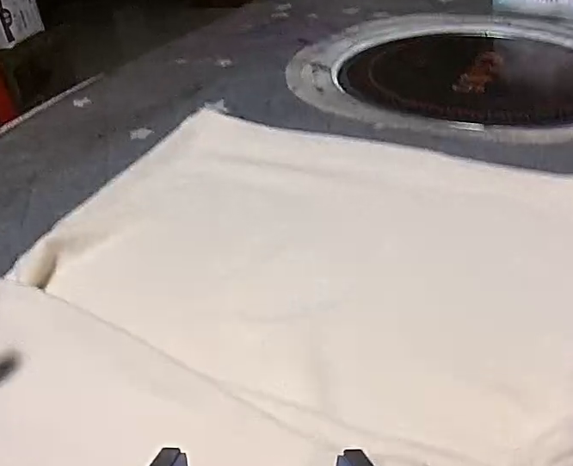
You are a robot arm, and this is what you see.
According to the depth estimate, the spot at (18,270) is 28.5 cm from the camera.
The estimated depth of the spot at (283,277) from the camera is 27.1 cm.
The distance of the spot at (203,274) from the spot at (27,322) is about 8.0 cm.
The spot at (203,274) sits 27.9 cm from the camera.
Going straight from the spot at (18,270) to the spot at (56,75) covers 221.1 cm.
